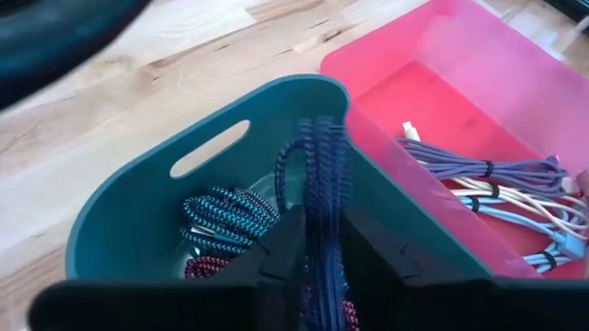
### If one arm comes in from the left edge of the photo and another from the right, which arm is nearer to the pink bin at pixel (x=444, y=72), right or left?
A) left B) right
B

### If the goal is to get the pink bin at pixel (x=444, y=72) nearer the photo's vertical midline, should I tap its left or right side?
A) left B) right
B

